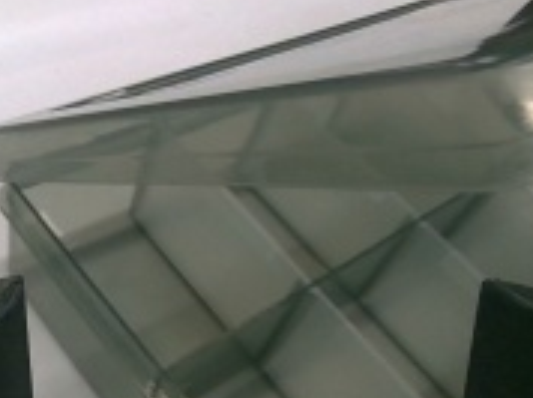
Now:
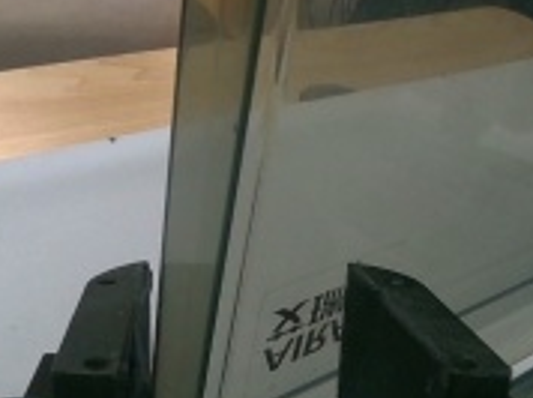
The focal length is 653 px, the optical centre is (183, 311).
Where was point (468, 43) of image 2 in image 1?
out of view
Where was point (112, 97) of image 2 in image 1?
out of view
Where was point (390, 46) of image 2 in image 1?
out of view
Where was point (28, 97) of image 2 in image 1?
out of view
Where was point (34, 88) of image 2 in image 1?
out of view
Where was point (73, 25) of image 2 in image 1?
out of view
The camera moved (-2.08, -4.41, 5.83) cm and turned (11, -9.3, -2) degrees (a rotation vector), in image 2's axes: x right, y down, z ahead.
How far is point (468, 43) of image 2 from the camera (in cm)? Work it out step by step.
In image 1: out of view, so can't triangulate
Depth ≈ 9.1 cm
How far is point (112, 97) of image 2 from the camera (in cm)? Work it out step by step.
In image 1: out of view, so can't triangulate
Depth ≈ 32.7 cm
